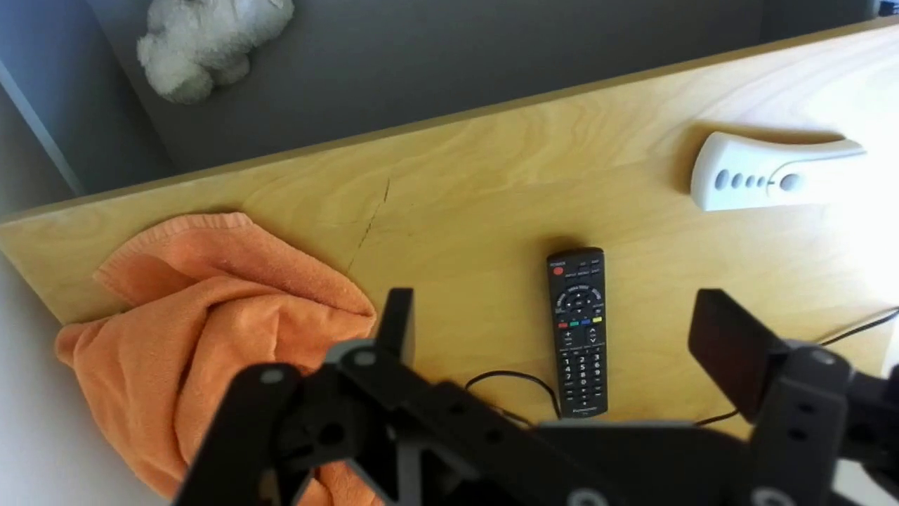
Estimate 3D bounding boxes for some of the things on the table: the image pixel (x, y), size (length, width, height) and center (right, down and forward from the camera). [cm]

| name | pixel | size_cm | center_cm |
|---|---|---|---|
| white remote control | [730, 171] | [12.4, 5.6, 3.6] | [25.6, -6.5, 40.8] |

